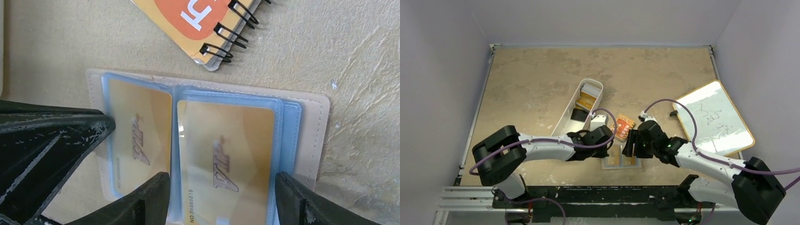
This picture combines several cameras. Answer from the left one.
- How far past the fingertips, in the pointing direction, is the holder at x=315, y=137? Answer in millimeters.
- 12 millimeters.
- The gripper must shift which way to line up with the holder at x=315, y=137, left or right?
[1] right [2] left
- 1
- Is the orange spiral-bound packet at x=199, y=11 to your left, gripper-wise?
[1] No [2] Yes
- 2
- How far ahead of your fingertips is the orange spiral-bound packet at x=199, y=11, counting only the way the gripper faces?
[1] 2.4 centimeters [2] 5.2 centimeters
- 2
